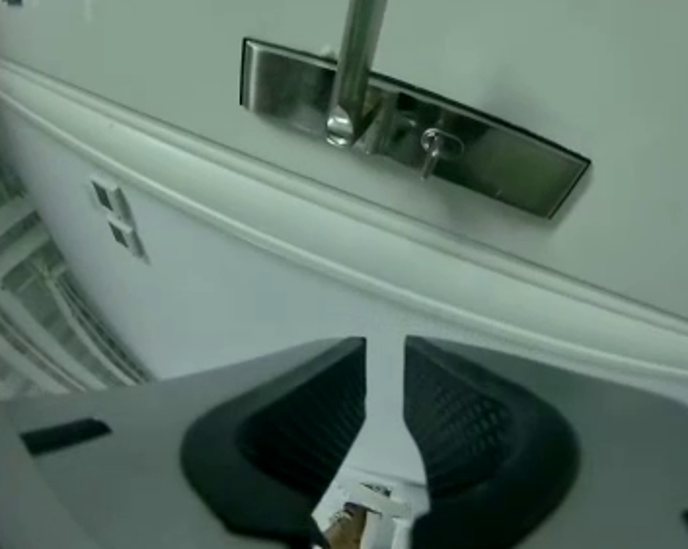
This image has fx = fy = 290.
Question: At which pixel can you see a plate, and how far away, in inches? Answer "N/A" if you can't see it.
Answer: 507,154, 8 in

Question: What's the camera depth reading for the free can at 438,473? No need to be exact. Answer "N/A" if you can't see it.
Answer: N/A

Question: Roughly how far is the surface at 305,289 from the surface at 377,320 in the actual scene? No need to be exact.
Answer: About 5 in.

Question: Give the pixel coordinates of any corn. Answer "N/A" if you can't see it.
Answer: N/A

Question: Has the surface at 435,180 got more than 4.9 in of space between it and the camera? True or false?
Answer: true

